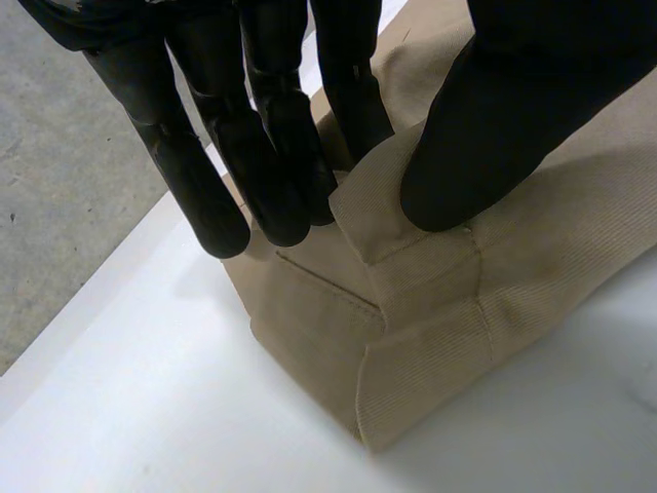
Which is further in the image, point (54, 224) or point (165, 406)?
point (54, 224)

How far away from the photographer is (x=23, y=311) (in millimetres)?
440

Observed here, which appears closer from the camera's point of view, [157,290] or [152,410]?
[152,410]

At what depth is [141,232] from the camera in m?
0.46

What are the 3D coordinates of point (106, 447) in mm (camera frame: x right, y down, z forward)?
(-101, 90, 181)

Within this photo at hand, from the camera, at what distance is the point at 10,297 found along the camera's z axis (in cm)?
43.2

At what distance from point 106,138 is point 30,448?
0.35 m

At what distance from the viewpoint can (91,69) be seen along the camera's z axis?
0.45m

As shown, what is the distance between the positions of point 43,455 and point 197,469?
0.15 meters

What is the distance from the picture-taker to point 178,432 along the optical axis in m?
0.15

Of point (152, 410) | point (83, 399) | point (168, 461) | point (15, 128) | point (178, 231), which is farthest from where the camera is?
point (15, 128)

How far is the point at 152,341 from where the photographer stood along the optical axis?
8.84 inches

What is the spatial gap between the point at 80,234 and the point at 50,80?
17.0 centimetres

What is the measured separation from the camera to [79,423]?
0.22 metres

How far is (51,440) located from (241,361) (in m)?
0.15

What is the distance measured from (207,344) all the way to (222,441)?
0.182ft

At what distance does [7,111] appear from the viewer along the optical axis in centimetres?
41.5

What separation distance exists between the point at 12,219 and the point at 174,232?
0.724 feet

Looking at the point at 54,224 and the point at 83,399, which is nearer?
the point at 83,399

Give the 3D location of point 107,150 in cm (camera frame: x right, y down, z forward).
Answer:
(-26.2, -11.7, 47.2)

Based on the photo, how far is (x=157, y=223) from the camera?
1.427 feet

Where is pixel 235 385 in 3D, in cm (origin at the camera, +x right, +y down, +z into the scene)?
(-3.6, 5.2, 15.5)

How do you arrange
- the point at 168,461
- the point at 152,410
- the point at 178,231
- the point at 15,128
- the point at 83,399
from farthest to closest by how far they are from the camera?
the point at 15,128 → the point at 178,231 → the point at 83,399 → the point at 152,410 → the point at 168,461
